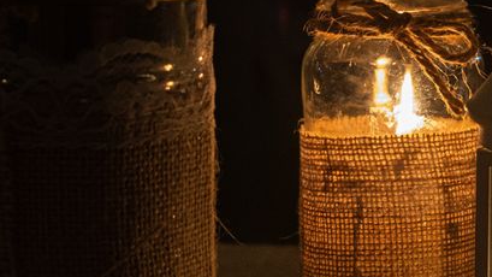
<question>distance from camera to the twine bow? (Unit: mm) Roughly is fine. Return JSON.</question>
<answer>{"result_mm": 911}</answer>
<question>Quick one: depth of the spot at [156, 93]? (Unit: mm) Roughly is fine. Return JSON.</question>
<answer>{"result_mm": 819}</answer>
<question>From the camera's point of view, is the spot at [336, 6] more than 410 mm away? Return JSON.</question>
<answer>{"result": true}</answer>
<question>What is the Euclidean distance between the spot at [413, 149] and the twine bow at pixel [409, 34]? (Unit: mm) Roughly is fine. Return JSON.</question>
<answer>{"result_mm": 63}</answer>
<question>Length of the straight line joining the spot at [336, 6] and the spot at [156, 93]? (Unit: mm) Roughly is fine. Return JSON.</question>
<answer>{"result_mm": 128}</answer>
